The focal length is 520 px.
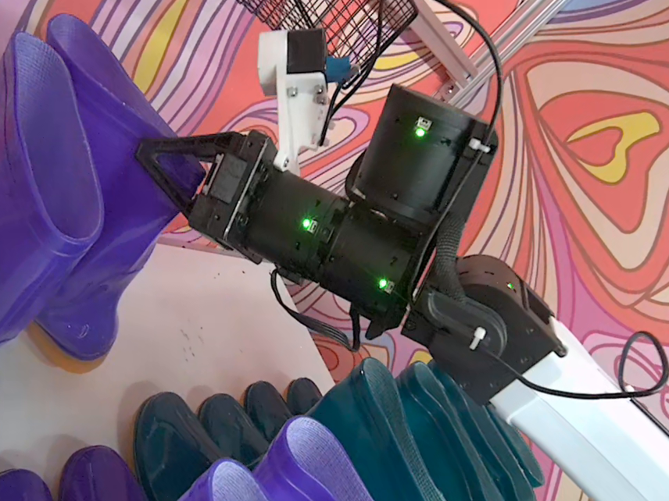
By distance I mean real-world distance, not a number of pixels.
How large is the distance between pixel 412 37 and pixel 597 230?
36.0cm

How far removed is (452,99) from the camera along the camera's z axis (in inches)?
35.42

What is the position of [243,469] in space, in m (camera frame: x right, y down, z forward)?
(-0.045, 0.100, 0.240)

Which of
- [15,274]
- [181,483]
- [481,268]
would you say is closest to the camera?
[15,274]

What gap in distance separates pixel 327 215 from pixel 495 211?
576 millimetres

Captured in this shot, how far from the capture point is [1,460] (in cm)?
40.9

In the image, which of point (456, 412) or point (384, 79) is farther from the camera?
point (384, 79)

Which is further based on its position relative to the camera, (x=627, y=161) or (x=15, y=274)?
(x=627, y=161)

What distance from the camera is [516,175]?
2.787 ft

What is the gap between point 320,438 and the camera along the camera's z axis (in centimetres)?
32.0

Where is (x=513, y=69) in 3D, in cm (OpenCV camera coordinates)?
(26.5, -25.1, 87.9)

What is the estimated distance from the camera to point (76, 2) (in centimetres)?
52.2

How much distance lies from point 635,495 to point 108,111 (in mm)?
436

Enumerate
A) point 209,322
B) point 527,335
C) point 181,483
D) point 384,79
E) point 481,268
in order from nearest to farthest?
point 527,335
point 481,268
point 181,483
point 209,322
point 384,79

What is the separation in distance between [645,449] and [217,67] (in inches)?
22.82

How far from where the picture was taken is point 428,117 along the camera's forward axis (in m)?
0.312

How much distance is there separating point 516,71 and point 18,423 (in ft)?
2.667

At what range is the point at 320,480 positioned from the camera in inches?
11.59

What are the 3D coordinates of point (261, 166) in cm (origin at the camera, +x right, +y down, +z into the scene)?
(-4.9, -4.9, 34.5)

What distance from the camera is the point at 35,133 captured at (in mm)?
299

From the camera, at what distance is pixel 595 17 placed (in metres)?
0.823

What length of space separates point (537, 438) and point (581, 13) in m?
0.686

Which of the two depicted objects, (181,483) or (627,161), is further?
(627,161)
